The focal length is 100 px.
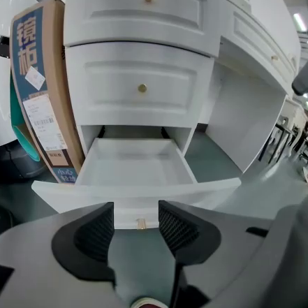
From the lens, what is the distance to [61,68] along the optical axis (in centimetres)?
15.3

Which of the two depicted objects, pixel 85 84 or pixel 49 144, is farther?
pixel 49 144

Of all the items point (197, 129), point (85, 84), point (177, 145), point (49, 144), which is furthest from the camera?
point (197, 129)

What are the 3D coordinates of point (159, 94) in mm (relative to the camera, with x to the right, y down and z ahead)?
(16, -154, 256)

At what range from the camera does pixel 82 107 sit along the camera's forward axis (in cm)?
23.0

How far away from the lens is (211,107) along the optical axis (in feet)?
3.113

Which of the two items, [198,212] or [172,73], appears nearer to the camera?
[198,212]

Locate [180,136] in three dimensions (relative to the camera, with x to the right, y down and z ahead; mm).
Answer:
(111, -72, 438)

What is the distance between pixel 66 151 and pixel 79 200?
260 mm

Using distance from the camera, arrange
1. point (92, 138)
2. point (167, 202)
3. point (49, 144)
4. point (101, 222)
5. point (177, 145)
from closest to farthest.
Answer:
point (101, 222) < point (167, 202) < point (49, 144) < point (92, 138) < point (177, 145)

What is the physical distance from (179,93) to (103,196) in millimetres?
293

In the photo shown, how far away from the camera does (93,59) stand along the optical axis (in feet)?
0.542

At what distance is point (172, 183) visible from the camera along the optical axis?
379 millimetres

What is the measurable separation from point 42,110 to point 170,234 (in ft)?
1.247

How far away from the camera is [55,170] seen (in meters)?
0.312

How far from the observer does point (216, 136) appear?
0.959 metres

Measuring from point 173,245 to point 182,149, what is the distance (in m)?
0.377

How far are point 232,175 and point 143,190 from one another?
0.763 metres

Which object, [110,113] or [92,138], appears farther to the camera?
[92,138]

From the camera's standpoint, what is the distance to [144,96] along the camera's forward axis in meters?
0.252

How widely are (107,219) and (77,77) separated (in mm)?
302

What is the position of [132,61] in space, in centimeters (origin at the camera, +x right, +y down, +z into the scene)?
(-4.2, -21.3, 19.0)

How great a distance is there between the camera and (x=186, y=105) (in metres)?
0.288
